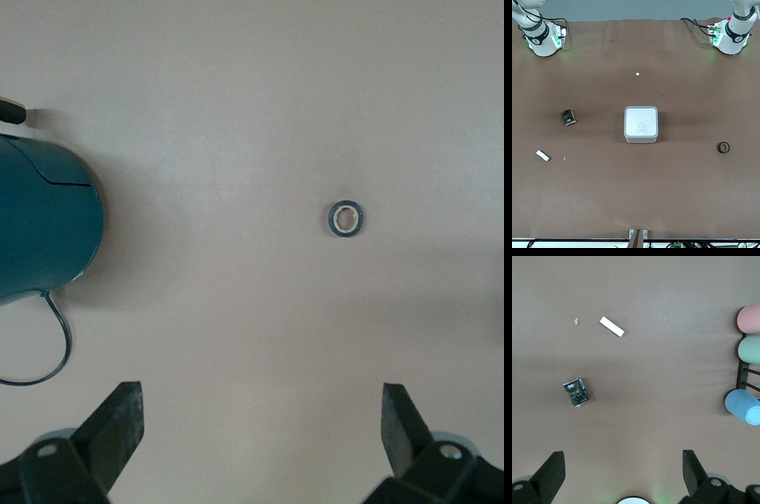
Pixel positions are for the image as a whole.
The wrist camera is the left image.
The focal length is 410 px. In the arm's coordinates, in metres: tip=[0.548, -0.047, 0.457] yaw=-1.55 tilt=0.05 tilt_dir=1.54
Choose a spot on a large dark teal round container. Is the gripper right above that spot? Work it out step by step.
Large dark teal round container: at (12, 237)
Where the gripper would land: (295, 271)
Offset right in the image ≈ -0.295 m
Offset up in the image ≈ 0.067 m
Image right, in the arm's axes = (cos(yaw), sin(yaw)) = (cos(-1.55), sin(-1.55)) = (0.021, -1.000)
Image up, in the arm's axes = (-sin(yaw), cos(yaw)) = (1.000, 0.021)
Move = offset right × image right + offset up × image up = -0.295 × (0.021, -1.000) + 0.067 × (1.000, 0.021) = (0.061, 0.296) m
Target = tip + move = (0.548, -0.047) + (0.061, 0.296) = (0.609, 0.249) m
Distance to move = √(0.061² + 0.296²) = 0.302 m
Lined up (within 0.02 m)? 0.302 ≥ 0.02, so no
